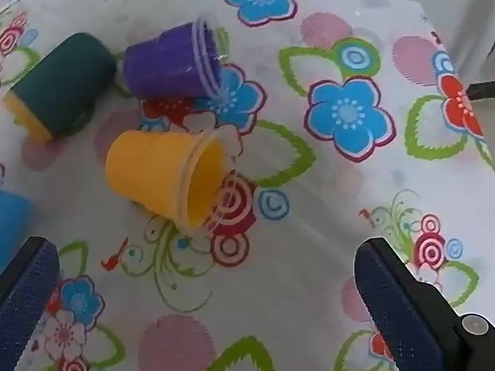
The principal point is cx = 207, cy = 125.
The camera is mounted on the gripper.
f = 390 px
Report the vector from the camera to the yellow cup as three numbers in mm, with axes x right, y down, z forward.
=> (-20, 27, 256)
